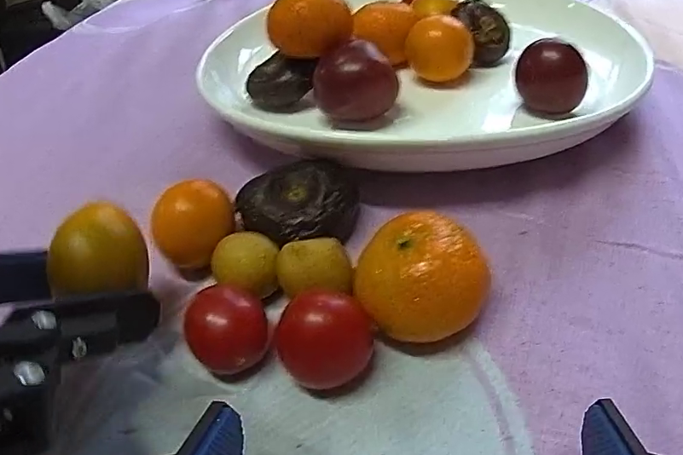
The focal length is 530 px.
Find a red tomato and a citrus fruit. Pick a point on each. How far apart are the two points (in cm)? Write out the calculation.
Red tomato: at (323, 336), depth ≈ 14.6 cm
Citrus fruit: at (422, 275), depth ≈ 15.4 cm
Offset across the image ≈ 3.3 cm
Depth offset = 15.4 - 14.6 = 0.8 cm
Total distance = sqrt(offset across the image^2 + depth offset^2) = sqrt(3.3^2 + 0.8^2) = 3.4 cm
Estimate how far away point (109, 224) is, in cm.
14.6
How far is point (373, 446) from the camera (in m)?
0.146
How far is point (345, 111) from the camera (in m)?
0.233
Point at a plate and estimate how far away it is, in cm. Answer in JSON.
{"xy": [484, 110], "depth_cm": 26.1}
